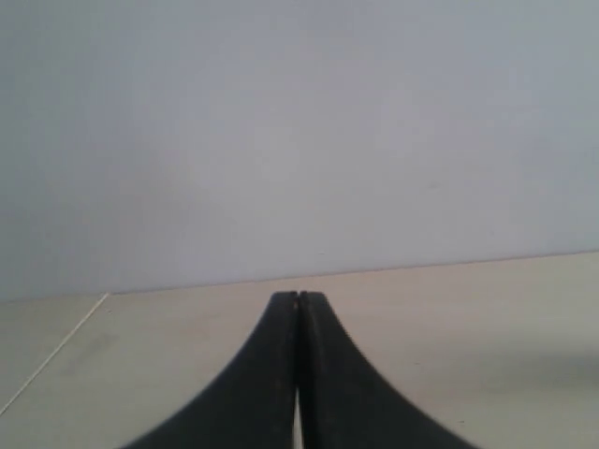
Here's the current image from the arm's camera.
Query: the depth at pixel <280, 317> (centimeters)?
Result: 10.0 centimeters or so.
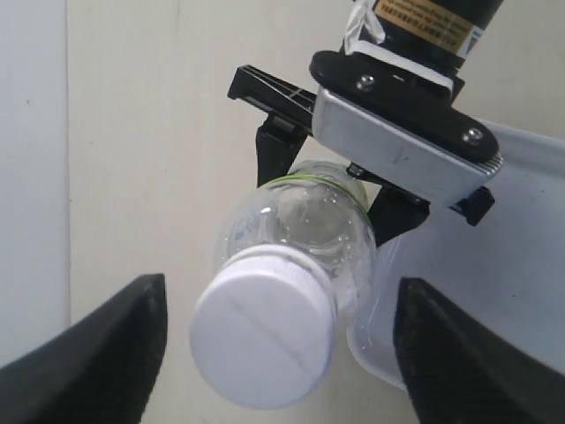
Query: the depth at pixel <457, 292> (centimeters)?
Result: 30.5 centimeters or so.
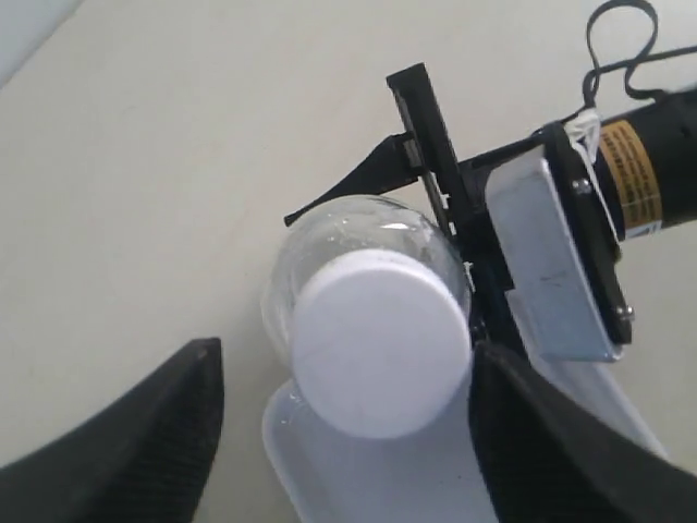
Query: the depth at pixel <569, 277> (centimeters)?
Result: 16.0 centimeters or so.
